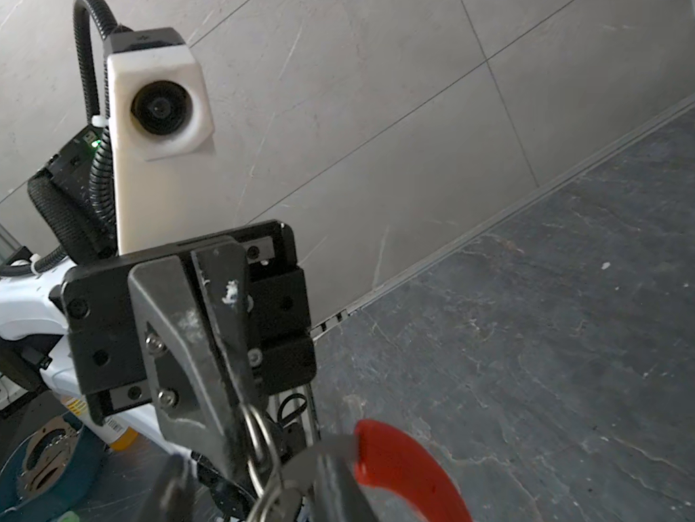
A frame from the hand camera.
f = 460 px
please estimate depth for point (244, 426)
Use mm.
Approx. 124 millimeters.

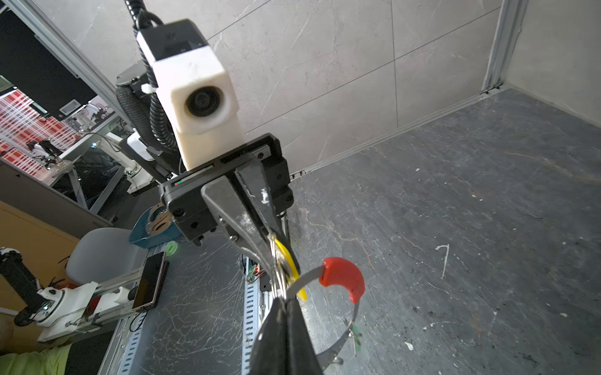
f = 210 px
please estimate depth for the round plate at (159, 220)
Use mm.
Approx. 852 millimeters.

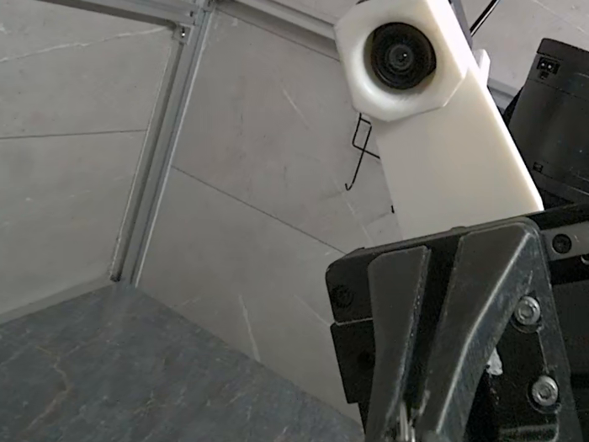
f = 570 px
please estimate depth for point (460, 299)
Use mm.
Approx. 136 millimeters.

